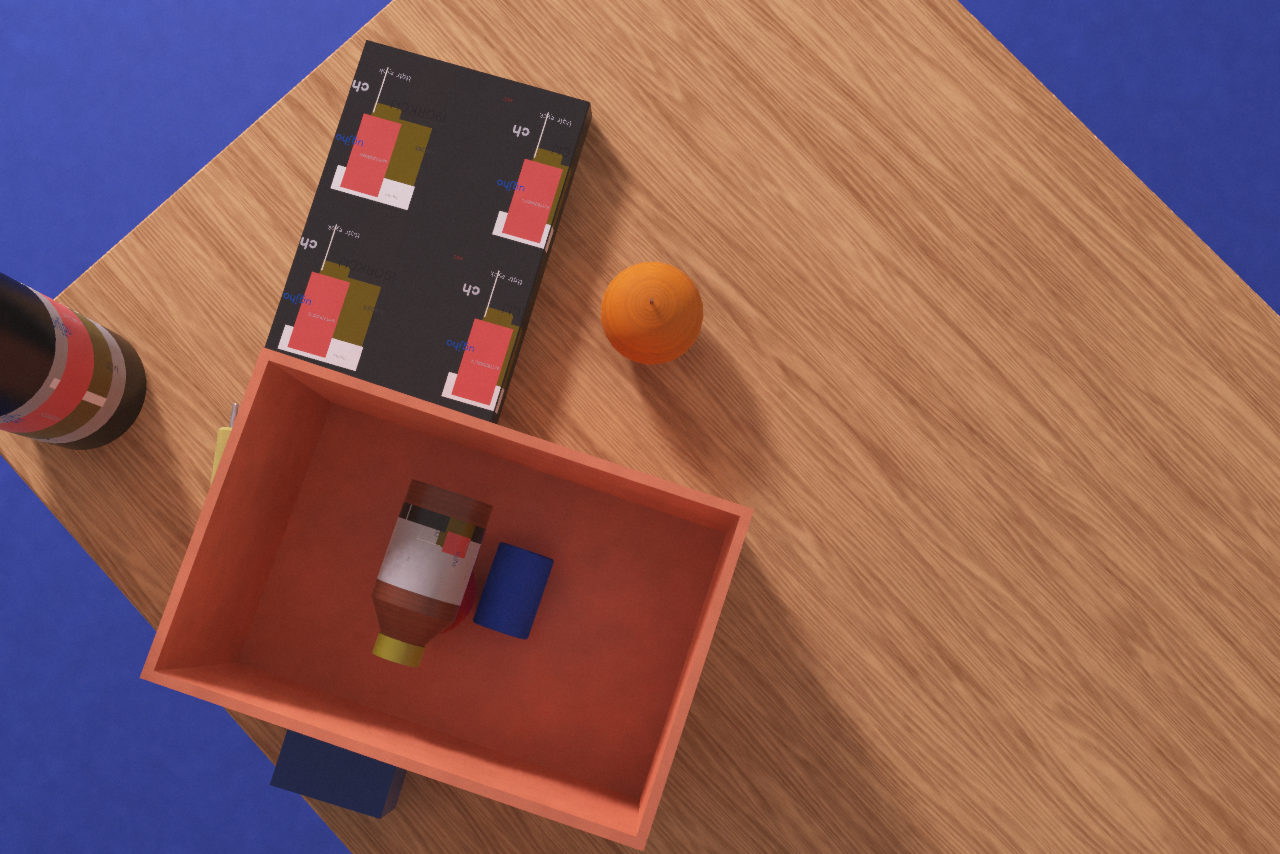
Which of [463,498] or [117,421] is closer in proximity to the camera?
[463,498]

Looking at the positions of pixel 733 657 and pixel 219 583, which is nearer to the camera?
pixel 219 583

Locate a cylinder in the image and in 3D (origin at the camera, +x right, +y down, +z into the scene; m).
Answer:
(513, 591), at (-0.083, 0.108, 0.958)

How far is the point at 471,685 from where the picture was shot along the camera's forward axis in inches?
38.92

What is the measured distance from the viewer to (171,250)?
3.391ft

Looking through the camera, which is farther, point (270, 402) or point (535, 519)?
point (535, 519)

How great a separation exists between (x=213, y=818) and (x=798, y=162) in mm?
1165

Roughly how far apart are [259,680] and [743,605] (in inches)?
12.69

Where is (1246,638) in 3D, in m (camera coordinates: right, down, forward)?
(0.410, 0.143, 0.989)

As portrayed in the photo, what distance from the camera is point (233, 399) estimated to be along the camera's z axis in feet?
3.344

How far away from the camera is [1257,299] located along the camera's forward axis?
1.019 m

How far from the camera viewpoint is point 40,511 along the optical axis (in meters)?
1.815

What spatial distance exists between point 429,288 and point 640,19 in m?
0.251

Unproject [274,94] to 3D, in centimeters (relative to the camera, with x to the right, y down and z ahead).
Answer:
(-47.0, -42.8, 188.1)

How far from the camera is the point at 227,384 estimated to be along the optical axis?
1.021 m

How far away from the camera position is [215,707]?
1.781 meters

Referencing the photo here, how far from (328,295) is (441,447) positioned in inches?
5.07

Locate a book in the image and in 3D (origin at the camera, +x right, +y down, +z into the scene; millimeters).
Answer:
(431,229), at (-143, -135, 1003)

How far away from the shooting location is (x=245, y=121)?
1.877 metres
